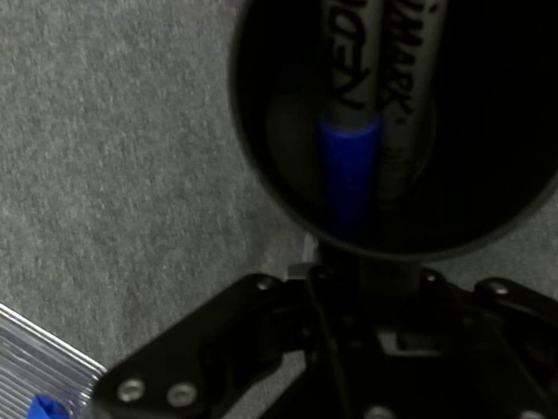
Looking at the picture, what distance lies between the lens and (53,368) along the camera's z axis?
0.214 meters

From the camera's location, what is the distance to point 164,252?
0.209 m

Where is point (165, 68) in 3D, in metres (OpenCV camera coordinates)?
(-0.054, -0.067, 0.204)

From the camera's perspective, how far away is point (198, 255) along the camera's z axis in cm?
20.8

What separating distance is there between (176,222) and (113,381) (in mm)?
129

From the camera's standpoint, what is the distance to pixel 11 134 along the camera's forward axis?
0.689ft

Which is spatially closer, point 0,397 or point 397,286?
point 397,286

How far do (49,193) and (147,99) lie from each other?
0.068 metres

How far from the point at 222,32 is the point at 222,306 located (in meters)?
0.143

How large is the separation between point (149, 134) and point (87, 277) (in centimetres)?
7.8

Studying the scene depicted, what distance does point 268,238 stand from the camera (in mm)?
205

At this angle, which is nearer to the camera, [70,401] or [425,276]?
[425,276]

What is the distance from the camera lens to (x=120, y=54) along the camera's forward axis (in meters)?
0.205

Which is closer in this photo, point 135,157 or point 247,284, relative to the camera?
point 247,284

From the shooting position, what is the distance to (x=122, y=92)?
0.206 m

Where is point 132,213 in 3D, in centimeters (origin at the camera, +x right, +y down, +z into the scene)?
(-7.2, 0.2, 20.9)

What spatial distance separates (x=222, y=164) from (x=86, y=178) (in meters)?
0.068

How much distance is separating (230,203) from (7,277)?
0.120 m

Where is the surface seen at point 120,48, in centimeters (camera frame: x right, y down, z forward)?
(-7.6, -7.7, 20.5)

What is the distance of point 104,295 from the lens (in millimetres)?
212

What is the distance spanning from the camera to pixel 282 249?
20.5 cm
